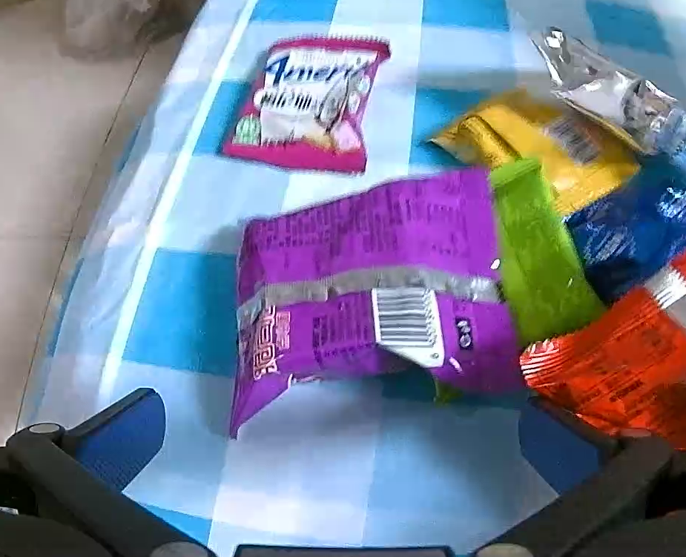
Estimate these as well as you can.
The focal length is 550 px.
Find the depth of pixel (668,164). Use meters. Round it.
Its depth is about 0.20 meters.
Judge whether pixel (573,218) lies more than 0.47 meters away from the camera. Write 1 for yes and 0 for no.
0
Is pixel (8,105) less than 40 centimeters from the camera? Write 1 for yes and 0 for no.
0
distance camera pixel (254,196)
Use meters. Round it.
The depth is 0.25 meters.
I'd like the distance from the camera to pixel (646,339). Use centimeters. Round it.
The depth is 14 centimeters.
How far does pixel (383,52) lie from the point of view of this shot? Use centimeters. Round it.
Roughly 27 centimeters from the viewpoint.
